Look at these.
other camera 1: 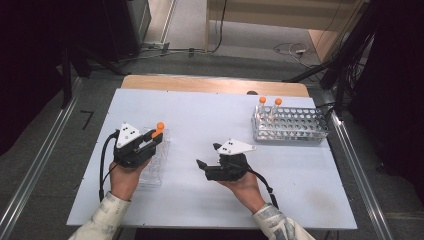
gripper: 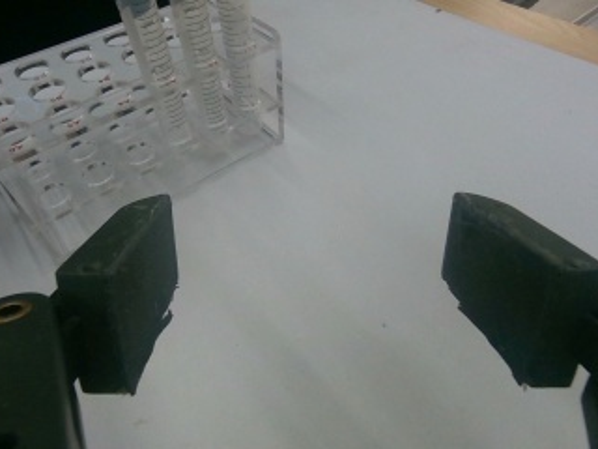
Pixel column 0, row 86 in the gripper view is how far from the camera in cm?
19.3 cm
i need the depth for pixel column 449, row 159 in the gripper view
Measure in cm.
25.6 cm
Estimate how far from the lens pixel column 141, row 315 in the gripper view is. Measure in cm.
8.0 cm
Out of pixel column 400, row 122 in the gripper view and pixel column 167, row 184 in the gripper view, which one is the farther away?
Pixel column 400, row 122 in the gripper view
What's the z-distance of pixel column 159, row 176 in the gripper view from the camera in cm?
22.7 cm
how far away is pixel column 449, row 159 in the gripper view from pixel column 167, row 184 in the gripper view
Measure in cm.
17.2 cm
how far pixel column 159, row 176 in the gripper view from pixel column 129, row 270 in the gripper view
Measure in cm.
16.2 cm
